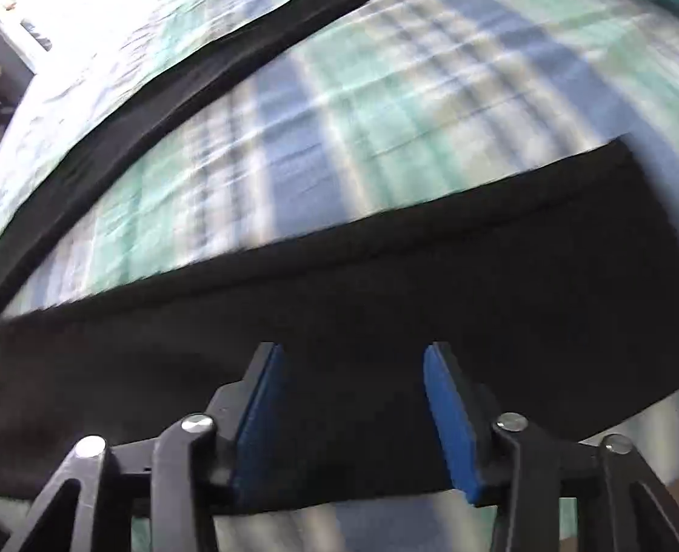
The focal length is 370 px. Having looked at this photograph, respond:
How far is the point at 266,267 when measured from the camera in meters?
0.21

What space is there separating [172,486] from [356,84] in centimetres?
29.0

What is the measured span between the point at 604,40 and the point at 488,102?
5.47 inches

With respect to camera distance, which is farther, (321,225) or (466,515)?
(321,225)

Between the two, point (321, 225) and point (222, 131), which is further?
point (222, 131)

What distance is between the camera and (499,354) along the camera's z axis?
5.87 inches

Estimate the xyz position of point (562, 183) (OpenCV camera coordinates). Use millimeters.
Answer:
(119, -48, 169)

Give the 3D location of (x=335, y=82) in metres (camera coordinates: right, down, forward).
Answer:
(-0.004, -0.161, 0.282)

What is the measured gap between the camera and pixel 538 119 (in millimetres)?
196

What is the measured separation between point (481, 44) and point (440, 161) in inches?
5.19

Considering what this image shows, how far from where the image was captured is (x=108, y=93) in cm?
48.9

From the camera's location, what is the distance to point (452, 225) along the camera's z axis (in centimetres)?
18.2

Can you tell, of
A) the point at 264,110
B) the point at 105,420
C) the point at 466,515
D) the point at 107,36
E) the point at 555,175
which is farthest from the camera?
the point at 107,36

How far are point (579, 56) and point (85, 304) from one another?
45.0cm

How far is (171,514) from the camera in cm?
5.1

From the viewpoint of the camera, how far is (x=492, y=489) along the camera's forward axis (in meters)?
0.06

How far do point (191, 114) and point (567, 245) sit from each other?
36.2cm

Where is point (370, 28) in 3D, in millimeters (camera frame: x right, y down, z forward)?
(29, -238, 303)

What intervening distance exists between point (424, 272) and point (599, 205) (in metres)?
0.10

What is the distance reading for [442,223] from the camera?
186 mm

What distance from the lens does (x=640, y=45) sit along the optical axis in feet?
0.61

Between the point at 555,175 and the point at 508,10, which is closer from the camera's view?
the point at 555,175

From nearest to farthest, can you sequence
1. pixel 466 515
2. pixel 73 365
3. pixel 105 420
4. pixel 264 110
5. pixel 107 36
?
pixel 466 515, pixel 105 420, pixel 73 365, pixel 264 110, pixel 107 36
